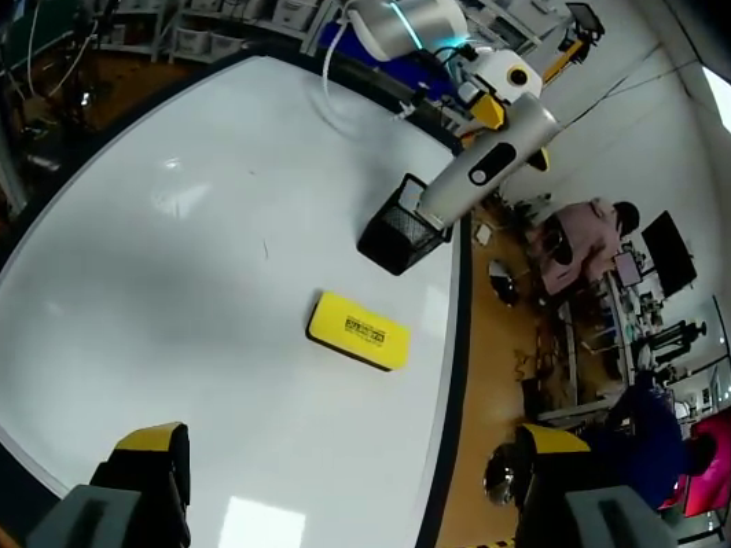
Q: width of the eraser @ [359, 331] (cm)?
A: 5.5 centimeters
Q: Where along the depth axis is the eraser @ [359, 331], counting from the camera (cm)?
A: 29.8 centimeters
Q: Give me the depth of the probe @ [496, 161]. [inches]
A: 8.8 inches
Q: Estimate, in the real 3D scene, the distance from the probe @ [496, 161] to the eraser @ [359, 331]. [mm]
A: 220 millimeters
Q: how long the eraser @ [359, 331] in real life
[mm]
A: 114 millimeters
